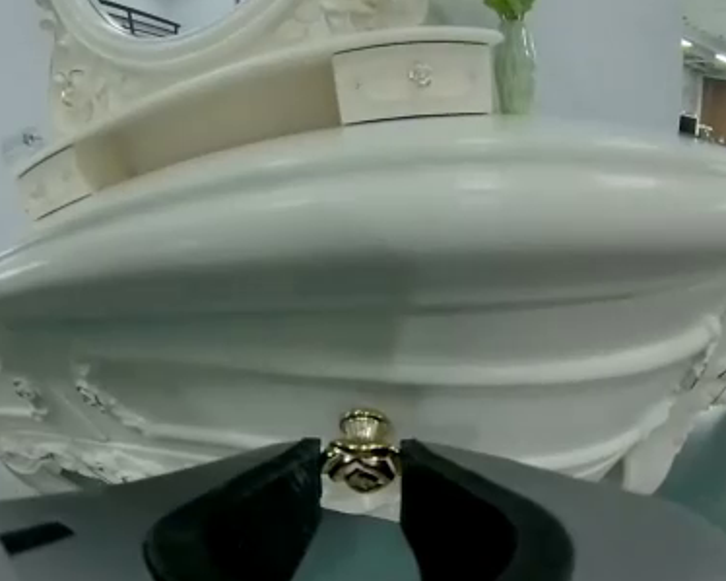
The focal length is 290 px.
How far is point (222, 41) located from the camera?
0.321 meters

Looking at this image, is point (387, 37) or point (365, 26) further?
point (365, 26)

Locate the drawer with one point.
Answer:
(385, 379)

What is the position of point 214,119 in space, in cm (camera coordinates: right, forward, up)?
(-21.1, 35.7, 24.5)

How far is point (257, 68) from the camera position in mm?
266

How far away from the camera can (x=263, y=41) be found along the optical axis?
32.9cm

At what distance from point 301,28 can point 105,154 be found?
344 mm

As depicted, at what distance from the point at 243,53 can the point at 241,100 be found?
0.084 m

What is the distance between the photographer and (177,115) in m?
0.333

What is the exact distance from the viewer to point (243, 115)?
1.187 ft

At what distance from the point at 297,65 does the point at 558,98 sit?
0.404 meters

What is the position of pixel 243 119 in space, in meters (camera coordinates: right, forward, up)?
(-0.170, 0.367, 0.246)

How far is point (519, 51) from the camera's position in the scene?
0.294 m

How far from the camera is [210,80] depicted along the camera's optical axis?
269 mm

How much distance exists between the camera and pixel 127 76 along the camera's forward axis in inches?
12.92

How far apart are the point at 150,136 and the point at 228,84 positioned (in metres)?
0.172
